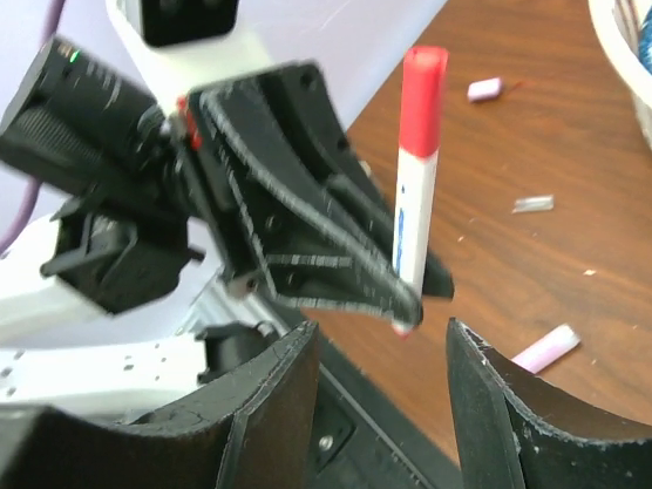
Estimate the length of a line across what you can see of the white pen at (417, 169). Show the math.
Actual span ~ 1.2 cm
Edge pixels: (398, 168), (435, 171)
Apparent span = sqrt((435 - 398)**2 + (171 - 168)**2) = 37 px
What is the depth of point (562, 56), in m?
0.576
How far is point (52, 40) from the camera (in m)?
0.213
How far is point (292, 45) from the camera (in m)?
0.660
